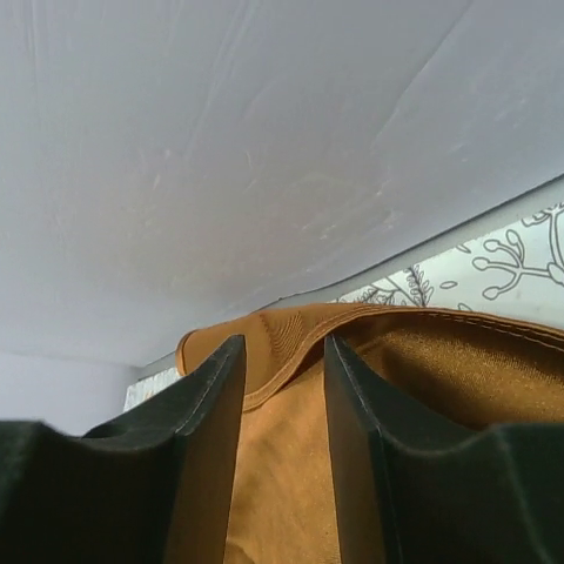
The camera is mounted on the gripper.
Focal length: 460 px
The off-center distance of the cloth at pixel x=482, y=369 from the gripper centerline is 1.9in right.
